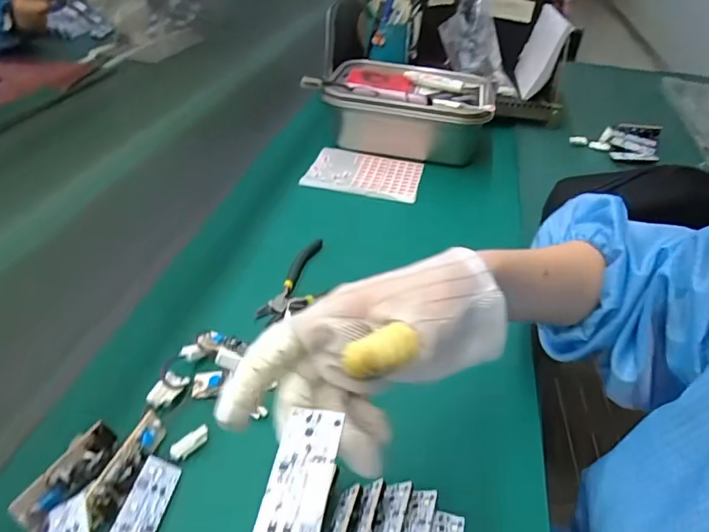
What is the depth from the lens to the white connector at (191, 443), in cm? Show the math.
Edges: (169, 458), (208, 430)
Real size across the view ≈ 3.4 cm
Size in the image = sqrt((208 - 169)^2 + (458 - 430)^2) = 48 px
Focal length ≈ 490 px
Distance from the camera = focal length * real size / size in the image = 490 * 3.4 / 48 = 34.7 cm
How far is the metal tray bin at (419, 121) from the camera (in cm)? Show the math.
Edges: (322, 89), (495, 114)
Real size across the view ≈ 26.5 cm
Size in the image = sqrt((495 - 322)^2 + (114 - 89)^2) = 175 px
Distance from the camera = focal length * real size / size in the image = 490 * 26.5 / 175 = 74.2 cm
